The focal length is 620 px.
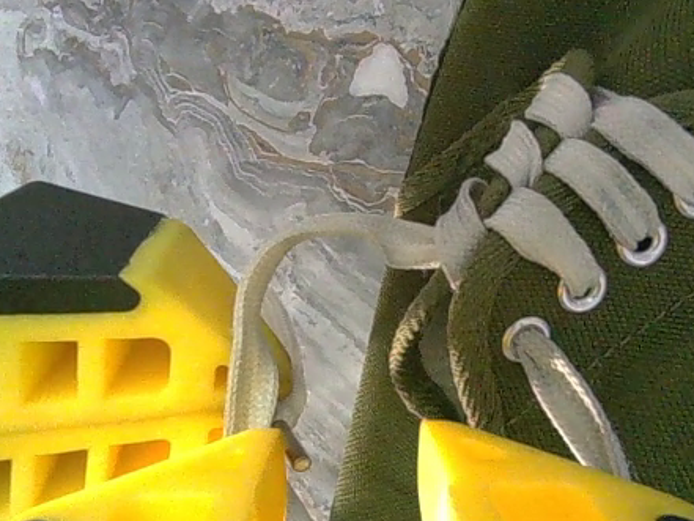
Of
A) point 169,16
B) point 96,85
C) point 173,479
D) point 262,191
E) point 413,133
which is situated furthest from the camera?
point 96,85

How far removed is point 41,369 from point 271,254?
1.62 inches

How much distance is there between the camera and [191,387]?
0.104 m

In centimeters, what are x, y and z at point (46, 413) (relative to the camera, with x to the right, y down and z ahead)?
(-4.6, 2.3, 9.5)

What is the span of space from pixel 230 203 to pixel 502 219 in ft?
0.494

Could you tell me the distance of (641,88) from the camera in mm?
98

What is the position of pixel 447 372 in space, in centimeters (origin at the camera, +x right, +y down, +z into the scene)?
(1.8, 2.0, 11.2)

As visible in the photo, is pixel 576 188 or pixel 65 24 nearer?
pixel 576 188

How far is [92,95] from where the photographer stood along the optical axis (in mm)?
273

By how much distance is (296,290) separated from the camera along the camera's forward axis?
0.209 metres

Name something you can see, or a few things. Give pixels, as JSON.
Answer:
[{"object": "lace", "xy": [337, 224]}]

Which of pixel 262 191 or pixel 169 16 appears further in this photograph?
pixel 169 16

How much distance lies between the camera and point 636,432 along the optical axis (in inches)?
3.84

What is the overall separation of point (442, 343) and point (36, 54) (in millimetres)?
284

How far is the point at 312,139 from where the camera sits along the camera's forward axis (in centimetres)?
20.2

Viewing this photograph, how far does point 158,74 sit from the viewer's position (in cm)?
24.6

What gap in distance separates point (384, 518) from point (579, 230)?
8.7cm

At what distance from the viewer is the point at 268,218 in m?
0.215
